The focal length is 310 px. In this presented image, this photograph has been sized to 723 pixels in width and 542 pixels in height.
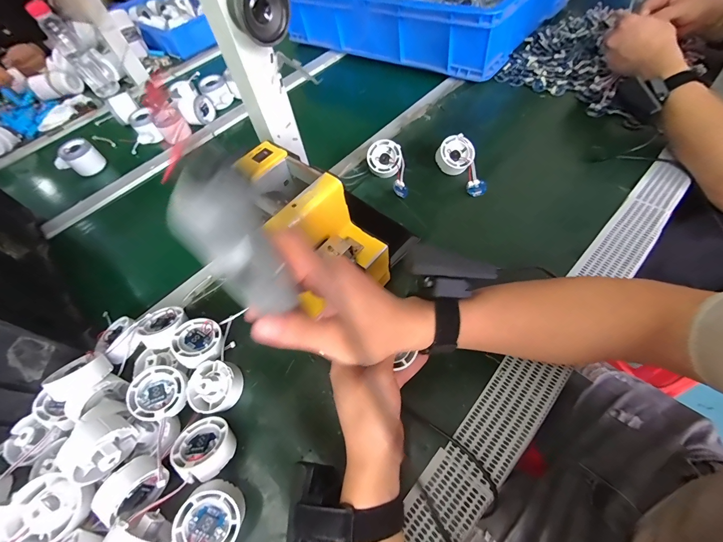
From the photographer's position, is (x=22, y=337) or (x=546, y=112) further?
(x=546, y=112)

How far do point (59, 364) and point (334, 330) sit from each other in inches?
15.03

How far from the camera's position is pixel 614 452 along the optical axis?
41.5cm

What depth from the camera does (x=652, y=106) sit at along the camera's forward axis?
1.479 feet

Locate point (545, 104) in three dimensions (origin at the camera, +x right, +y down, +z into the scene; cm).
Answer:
(34.5, -31.2, 58.4)

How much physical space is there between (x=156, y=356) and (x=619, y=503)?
56.3 centimetres

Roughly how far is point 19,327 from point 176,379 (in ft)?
0.51

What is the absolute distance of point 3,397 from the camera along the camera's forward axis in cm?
33.1

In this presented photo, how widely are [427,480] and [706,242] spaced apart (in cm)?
59.9

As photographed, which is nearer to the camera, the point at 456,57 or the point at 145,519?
the point at 145,519

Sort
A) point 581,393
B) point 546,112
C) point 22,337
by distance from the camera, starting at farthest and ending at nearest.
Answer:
point 546,112 > point 581,393 > point 22,337

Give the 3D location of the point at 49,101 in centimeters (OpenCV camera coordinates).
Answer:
(-82.4, -44.8, 82.3)

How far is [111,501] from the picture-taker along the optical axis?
275 mm

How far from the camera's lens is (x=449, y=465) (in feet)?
0.96

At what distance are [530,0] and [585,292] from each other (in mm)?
654

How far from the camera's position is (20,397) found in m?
0.34

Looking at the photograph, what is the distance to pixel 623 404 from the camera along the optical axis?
1.514 ft

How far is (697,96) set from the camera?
16.52 inches

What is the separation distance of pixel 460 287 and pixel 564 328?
9.2 cm

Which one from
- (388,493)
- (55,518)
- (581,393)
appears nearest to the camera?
(388,493)

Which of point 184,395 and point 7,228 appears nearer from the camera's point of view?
point 184,395

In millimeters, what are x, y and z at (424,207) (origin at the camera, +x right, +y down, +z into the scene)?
(97, -97, 479)

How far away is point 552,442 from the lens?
1.694 ft
